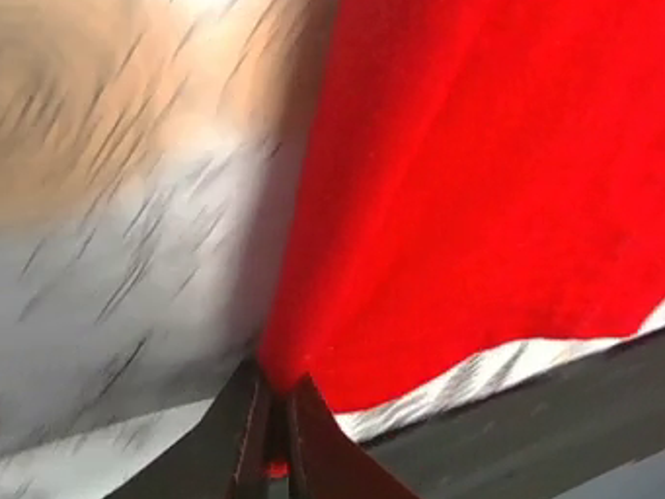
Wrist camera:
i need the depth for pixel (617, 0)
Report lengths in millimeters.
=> 125 mm
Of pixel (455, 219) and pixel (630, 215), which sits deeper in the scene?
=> pixel (630, 215)
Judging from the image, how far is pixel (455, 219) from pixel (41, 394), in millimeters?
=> 80 mm
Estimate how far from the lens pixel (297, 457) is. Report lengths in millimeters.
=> 96 mm
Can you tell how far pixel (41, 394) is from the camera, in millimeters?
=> 122 mm
